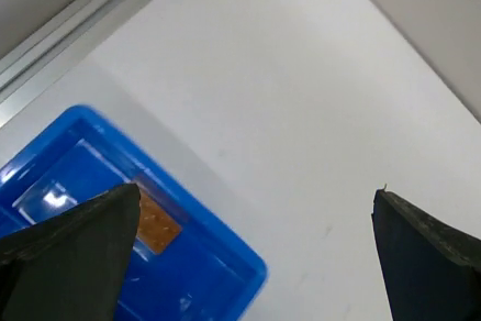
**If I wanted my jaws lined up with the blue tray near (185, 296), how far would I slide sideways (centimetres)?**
left 7.2 cm

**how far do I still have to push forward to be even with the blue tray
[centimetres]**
6.1 cm

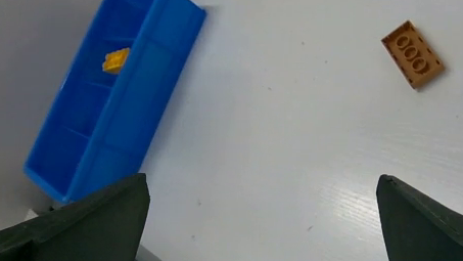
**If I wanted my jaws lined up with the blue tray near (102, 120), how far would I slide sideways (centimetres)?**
left 22.8 cm

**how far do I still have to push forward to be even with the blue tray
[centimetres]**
27.4 cm

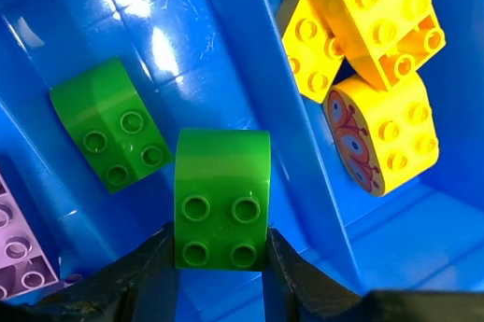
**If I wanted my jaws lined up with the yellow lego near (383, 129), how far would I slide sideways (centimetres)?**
right 7.2 cm

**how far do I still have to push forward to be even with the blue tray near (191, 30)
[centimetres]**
7.3 cm

